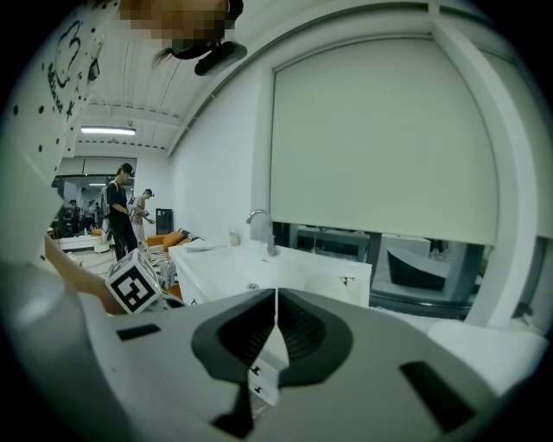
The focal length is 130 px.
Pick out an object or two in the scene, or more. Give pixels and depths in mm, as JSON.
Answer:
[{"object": "curved faucet", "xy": [271, 246], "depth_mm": 673}, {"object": "drawn blind", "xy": [380, 137], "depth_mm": 534}, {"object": "white washbasin", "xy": [224, 268], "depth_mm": 655}]

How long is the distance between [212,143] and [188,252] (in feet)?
4.026

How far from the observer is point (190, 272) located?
437 mm

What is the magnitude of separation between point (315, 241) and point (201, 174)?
5.222ft

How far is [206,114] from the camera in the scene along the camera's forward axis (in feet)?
4.664

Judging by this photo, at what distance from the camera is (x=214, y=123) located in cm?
124.7

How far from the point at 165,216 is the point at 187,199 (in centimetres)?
140.9

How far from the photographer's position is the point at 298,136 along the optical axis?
2.743ft

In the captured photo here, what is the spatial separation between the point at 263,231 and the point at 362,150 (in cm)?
87.9

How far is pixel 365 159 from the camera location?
1.977 ft

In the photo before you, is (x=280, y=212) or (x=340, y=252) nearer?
(x=280, y=212)

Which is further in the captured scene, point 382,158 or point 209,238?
point 209,238

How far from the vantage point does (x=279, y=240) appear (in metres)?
1.208

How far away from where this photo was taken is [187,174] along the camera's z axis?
1797 millimetres

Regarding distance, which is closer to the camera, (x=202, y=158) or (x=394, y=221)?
(x=394, y=221)

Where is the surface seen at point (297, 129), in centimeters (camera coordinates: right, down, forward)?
(14.0, -68.8, 83.4)

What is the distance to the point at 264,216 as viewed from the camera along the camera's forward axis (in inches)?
40.72

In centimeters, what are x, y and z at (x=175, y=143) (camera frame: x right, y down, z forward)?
(-242.0, -188.2, 231.8)
